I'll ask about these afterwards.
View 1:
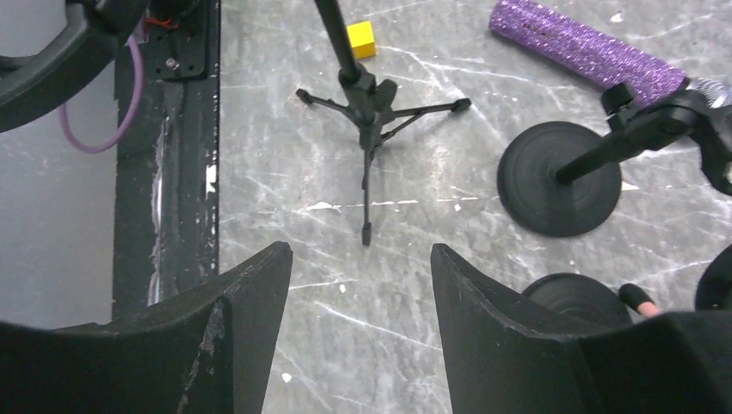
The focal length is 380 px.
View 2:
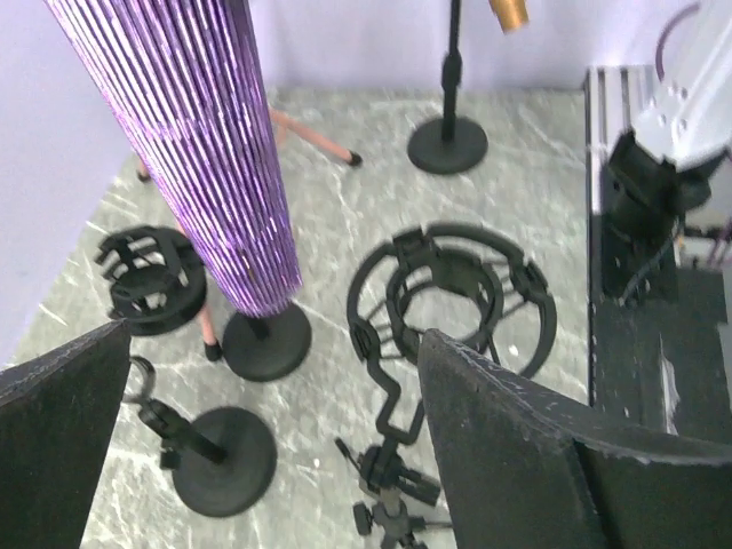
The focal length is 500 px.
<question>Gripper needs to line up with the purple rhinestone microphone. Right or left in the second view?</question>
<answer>left</answer>
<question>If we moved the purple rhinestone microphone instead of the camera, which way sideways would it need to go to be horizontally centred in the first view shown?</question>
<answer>left</answer>
